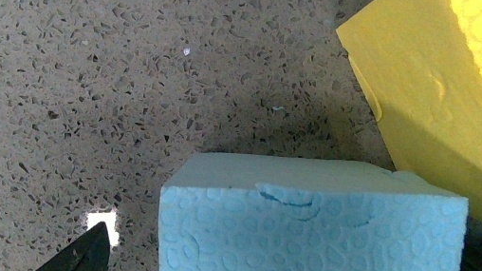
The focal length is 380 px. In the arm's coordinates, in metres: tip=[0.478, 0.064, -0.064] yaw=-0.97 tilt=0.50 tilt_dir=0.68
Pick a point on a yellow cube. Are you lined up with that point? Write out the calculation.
Yellow cube: at (454, 66)
Where the gripper would land: (256, 232)
Error right in the image ≈ 0.036 m
Error up in the image ≈ 0.040 m
Image right, in the arm's axes = (cos(yaw), sin(yaw)) = (cos(-0.97), sin(-0.97)) = (0.565, -0.825)
Image up, in the arm's axes = (-sin(yaw), cos(yaw)) = (0.825, 0.565)
Move = error right × image right + error up × image up = 0.036 × (0.565, -0.825) + 0.040 × (0.825, 0.565) = (0.053, -0.007) m
New position = tip + move = (0.478, 0.064) + (0.053, -0.007) = (0.531, 0.057) m
Length of the move = √(0.053² + (-0.007)²) = 0.053 m
Lined up (within 0.02 m)? 0.053 ≥ 0.02, so no
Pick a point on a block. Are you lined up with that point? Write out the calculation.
Block: at (311, 265)
Where the gripper would land: (256, 232)
Error right in the image ≈ 0.009 m
Error up in the image ≈ 0.001 m
Image right, in the arm's axes = (cos(yaw), sin(yaw)) = (cos(-0.97), sin(-0.97)) = (0.565, -0.825)
Image up, in the arm's axes = (-sin(yaw), cos(yaw)) = (0.825, 0.565)
Move = error right × image right + error up × image up = 0.009 × (0.565, -0.825) + 0.001 × (0.825, 0.565) = (0.006, -0.007) m
New position = tip + move = (0.478, 0.064) + (0.006, -0.007) = (0.484, 0.057) m
Length of the move = √(0.006² + (-0.007)²) = 0.009 m
Lined up (within 0.02 m)? 0.009 < 0.02, so yes
